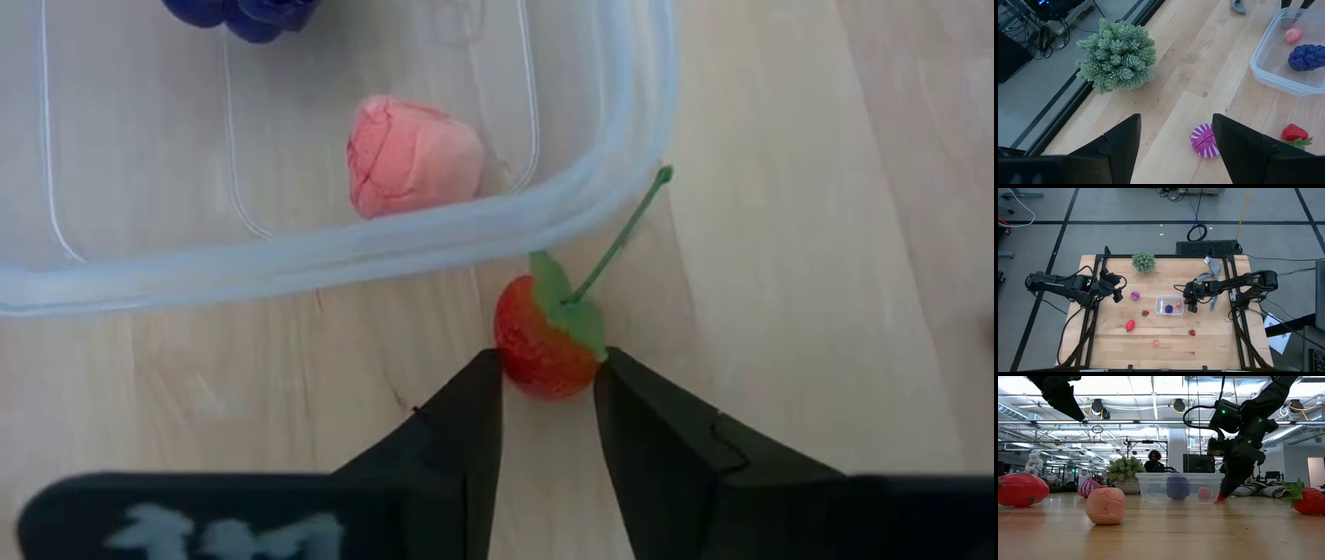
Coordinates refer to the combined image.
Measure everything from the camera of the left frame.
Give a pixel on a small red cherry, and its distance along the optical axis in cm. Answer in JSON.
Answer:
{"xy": [542, 351], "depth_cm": 10.2}

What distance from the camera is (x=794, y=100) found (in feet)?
0.367

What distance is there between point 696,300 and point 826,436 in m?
0.038

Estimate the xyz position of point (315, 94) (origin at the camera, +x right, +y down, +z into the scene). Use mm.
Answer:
(-47, -48, 129)

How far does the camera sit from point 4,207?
5.49 inches

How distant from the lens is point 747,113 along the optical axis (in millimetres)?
113

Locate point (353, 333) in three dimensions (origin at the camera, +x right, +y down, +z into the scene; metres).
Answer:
(-0.035, 0.012, 0.121)

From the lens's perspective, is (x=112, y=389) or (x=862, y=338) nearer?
(x=862, y=338)

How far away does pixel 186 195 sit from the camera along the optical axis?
13.2 centimetres

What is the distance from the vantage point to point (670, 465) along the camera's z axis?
0.068 meters

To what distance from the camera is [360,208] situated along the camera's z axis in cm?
10.1

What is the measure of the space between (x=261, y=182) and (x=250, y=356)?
0.145ft

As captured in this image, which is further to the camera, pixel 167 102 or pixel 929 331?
pixel 167 102

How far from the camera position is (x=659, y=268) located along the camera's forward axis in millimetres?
112

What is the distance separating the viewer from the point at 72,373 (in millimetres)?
131

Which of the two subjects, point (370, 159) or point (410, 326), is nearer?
point (370, 159)

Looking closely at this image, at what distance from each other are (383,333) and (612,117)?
0.073 metres

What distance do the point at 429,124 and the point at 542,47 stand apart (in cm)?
4.3
